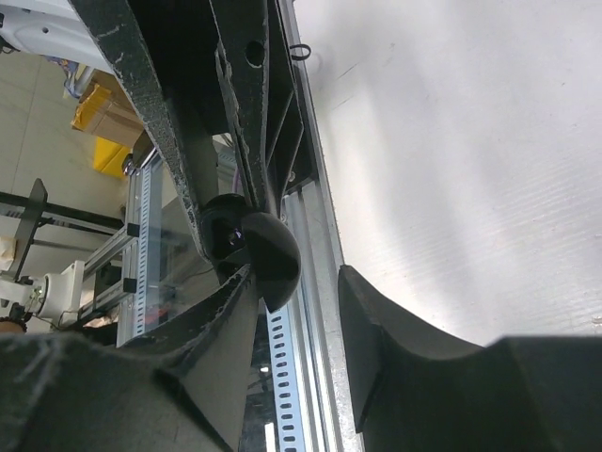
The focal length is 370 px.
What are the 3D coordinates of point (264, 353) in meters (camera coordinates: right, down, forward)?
(-0.046, 0.154, 0.450)

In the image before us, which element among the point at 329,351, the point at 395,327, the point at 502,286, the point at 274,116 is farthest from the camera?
the point at 329,351

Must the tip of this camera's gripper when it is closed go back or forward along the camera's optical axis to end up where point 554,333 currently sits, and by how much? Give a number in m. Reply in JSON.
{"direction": "forward", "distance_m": 0.107}

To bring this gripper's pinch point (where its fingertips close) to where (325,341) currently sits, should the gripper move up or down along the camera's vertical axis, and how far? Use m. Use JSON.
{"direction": "down", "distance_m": 0.103}

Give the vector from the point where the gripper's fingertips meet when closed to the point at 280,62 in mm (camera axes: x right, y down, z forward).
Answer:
(-8, -92, 14)

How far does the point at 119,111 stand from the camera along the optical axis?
0.81 metres

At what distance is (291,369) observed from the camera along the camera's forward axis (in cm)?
41.6

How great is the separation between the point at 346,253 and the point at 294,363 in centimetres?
13.8

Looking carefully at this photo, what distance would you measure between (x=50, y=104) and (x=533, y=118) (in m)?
3.15

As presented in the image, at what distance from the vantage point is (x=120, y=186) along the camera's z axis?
2783 millimetres

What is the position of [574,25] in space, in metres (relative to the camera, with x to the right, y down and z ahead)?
(0.219, -0.163, 0.293)

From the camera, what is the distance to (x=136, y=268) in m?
0.76

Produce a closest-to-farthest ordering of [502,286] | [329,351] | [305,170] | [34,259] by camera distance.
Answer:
[502,286] → [329,351] → [305,170] → [34,259]

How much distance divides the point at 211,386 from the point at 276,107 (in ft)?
0.43

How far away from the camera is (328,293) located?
403 mm

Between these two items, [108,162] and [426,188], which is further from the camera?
[108,162]

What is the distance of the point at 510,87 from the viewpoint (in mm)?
317

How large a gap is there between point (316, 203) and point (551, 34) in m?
0.27

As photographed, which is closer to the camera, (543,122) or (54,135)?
(543,122)

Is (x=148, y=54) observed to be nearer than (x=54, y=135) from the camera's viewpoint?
Yes

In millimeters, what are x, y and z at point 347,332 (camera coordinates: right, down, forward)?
(15, 35, 123)

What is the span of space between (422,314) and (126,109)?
2.560 feet

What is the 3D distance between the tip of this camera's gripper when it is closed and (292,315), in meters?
0.30

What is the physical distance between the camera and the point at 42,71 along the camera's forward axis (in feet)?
8.61

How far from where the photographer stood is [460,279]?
30.9cm

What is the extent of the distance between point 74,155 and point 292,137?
2.97 m

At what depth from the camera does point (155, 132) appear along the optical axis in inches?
5.71
